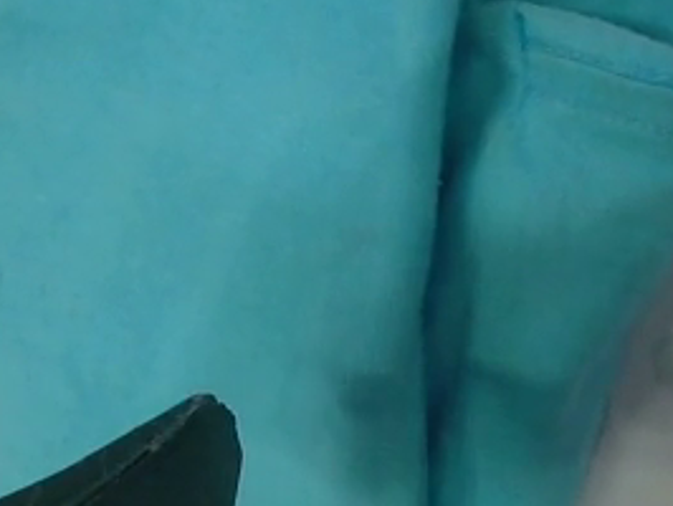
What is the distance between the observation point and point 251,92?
0.166 metres

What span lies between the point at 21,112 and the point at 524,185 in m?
0.097

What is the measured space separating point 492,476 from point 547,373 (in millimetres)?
24

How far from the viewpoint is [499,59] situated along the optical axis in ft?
0.491

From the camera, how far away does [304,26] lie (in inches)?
6.26

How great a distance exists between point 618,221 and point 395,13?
45 mm

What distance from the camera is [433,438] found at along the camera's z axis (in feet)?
0.565

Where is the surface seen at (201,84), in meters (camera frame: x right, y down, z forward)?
(-0.022, -0.028, 0.171)

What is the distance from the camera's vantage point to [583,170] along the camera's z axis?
5.78 inches

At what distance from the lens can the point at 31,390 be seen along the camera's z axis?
200 millimetres

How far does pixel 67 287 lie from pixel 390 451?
0.069m

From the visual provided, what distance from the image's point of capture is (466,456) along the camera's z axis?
0.172 metres

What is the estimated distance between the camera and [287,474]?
176 mm

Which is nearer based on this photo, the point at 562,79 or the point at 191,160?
the point at 562,79

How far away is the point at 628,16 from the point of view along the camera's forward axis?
14.9 cm

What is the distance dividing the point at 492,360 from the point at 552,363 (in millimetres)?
10

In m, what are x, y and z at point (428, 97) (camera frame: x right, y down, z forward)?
(0.014, -0.023, 0.149)

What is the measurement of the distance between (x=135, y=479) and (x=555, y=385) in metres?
0.075

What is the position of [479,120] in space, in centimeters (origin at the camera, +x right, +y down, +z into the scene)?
(2.2, -2.0, 15.3)
